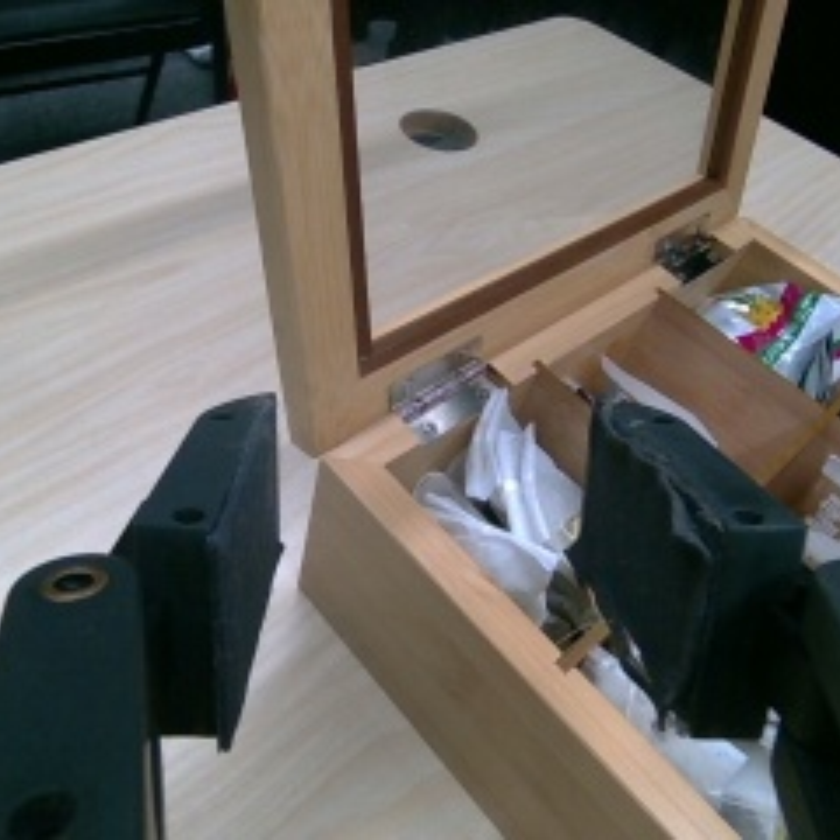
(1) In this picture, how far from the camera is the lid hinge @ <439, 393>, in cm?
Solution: 22.7 cm
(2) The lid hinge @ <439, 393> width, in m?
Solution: 0.020 m
